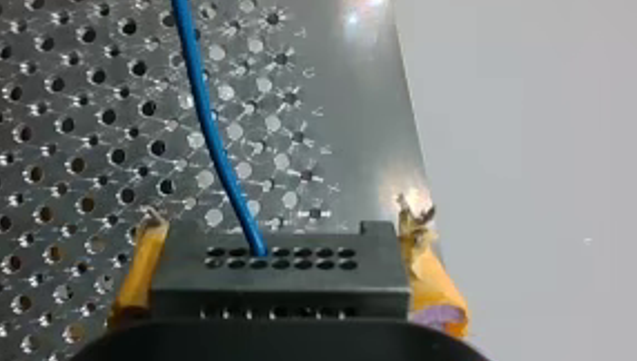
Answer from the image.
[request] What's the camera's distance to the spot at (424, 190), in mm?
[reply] 370 millimetres
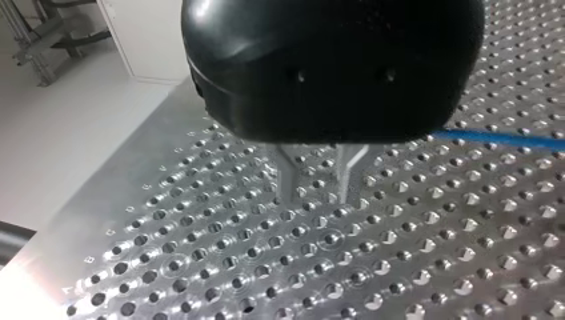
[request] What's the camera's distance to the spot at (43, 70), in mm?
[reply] 1762 millimetres
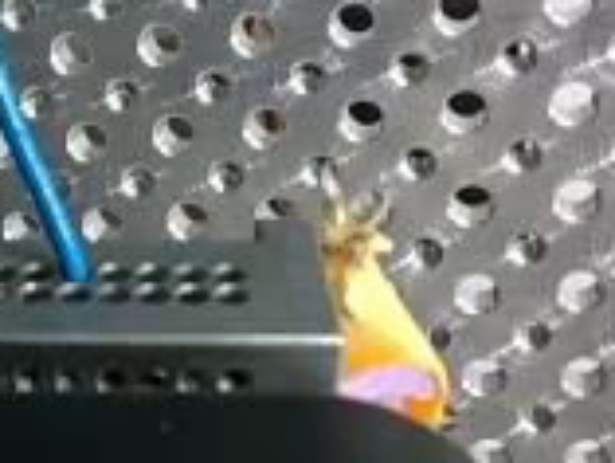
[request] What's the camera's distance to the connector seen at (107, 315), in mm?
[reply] 107 millimetres
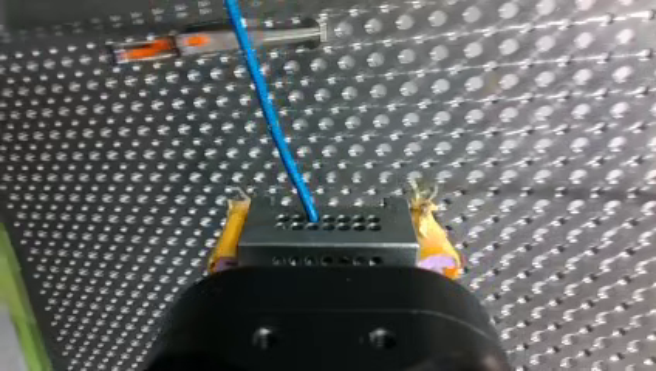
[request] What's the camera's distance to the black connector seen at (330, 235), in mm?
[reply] 109 millimetres
